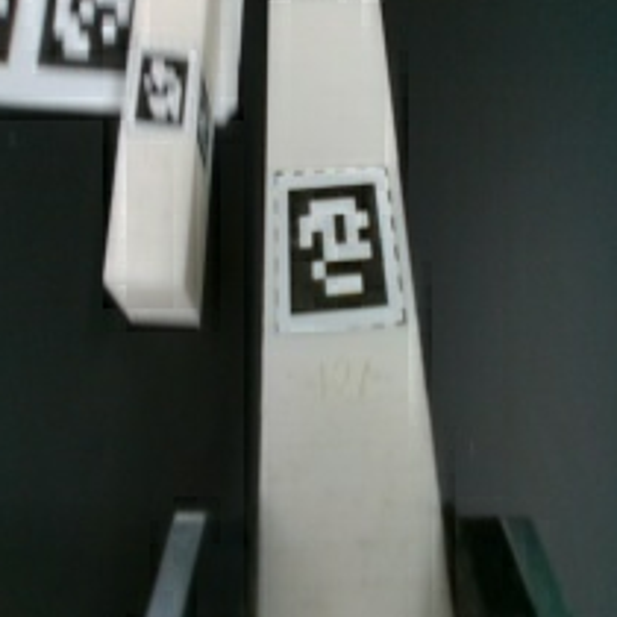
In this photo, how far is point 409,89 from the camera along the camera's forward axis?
0.757 ft

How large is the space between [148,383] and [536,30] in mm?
215

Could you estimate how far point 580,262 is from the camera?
0.710 ft

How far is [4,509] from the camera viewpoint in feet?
0.626

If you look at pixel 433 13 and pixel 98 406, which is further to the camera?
pixel 433 13

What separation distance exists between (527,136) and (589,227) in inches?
1.48

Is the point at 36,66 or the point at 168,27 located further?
the point at 36,66

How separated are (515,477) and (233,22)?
0.179 metres

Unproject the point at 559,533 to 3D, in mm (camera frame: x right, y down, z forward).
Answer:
(106, 53, 194)

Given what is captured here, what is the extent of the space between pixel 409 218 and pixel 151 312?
4.67 inches

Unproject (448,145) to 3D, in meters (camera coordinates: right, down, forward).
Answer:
(0.068, -0.045, 0.225)

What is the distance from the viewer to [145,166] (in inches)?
7.36

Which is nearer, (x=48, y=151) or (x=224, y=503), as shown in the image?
(x=224, y=503)

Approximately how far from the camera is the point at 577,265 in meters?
0.216

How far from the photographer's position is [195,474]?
0.638 feet

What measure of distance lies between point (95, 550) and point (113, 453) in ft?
0.072

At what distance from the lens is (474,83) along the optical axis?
23.2 centimetres

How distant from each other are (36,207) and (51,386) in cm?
4.9

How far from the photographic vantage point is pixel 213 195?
0.714ft

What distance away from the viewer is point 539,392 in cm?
20.5

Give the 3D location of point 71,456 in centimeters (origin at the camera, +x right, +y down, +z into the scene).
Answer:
(-9.7, 3.4, 19.5)
